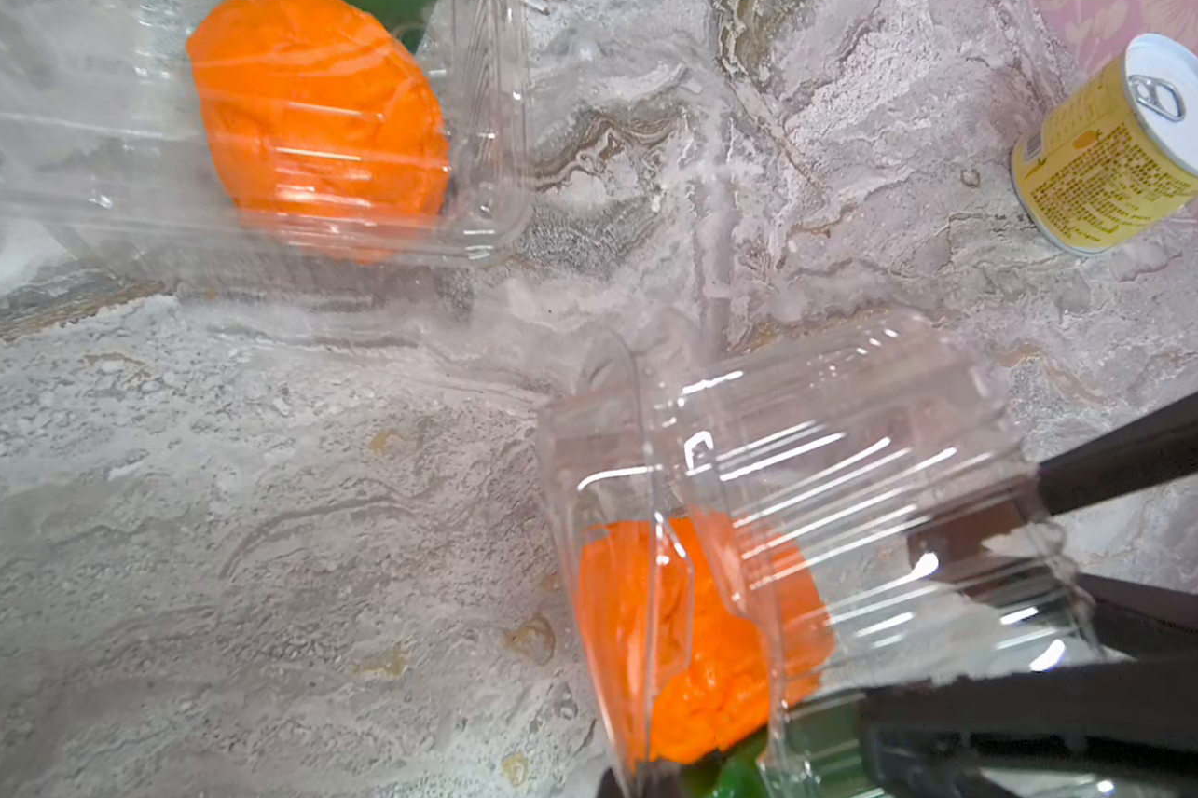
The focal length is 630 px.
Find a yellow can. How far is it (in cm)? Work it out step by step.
Pixel: (1129, 144)
Edge pixels: (1075, 91), (1177, 212)
Size in the image = sqrt((1177 - 1075)^2 + (212 - 91)^2) = 158 px
Real size: about 7.2 cm
Depth = focal length * real size / size in the image = 630 * 7.2 / 158 = 28.7 cm
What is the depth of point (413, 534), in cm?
19.4
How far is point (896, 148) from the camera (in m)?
0.313
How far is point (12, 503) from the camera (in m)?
0.164
